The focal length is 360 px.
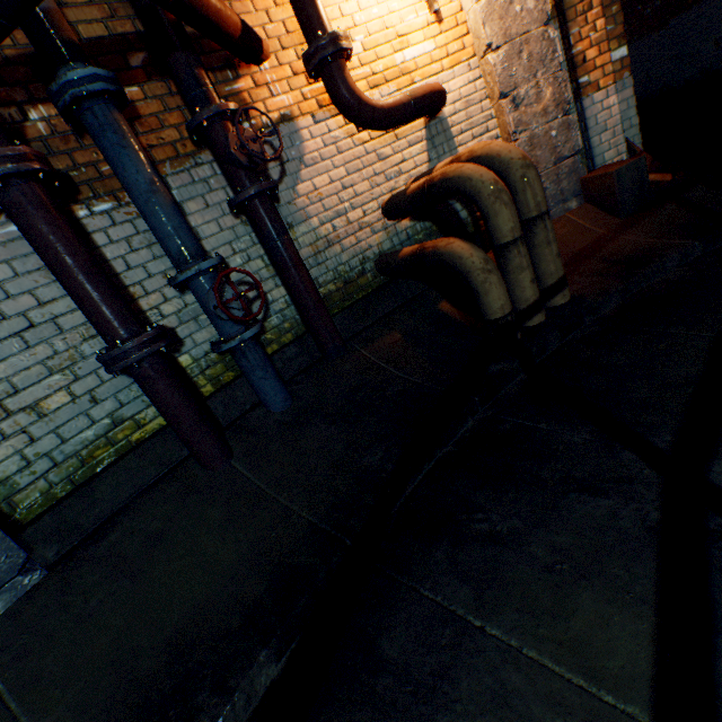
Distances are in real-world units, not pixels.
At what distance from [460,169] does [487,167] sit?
0.93 ft

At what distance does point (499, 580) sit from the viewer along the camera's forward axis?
133 centimetres

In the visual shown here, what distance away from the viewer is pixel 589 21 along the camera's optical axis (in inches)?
133

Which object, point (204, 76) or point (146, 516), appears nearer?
point (146, 516)

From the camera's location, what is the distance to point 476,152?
2.64m

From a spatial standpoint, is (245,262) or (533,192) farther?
(245,262)

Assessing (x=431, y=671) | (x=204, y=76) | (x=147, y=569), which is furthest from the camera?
(x=204, y=76)

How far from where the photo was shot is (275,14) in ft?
9.15

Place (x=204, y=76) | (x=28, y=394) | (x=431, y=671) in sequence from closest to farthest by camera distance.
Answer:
1. (x=431, y=671)
2. (x=28, y=394)
3. (x=204, y=76)

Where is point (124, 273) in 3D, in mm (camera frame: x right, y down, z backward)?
(-1550, -573, -2367)

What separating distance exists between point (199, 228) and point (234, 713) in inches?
106

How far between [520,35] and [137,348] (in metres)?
4.11

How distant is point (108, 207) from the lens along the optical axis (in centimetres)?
231

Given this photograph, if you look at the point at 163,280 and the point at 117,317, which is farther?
the point at 163,280

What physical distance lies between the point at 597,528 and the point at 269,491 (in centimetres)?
166

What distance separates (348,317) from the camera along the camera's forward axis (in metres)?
3.25

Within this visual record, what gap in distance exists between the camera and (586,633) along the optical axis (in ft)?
3.58

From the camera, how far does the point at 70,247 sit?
1.87 metres

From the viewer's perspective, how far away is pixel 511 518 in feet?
5.02

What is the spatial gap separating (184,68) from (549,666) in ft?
11.2

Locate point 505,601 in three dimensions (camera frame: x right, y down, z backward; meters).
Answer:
(0.51, 0.84, -1.26)

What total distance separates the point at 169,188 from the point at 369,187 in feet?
5.46

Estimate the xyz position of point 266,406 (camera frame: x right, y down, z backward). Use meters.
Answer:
(-0.70, 0.34, -2.68)
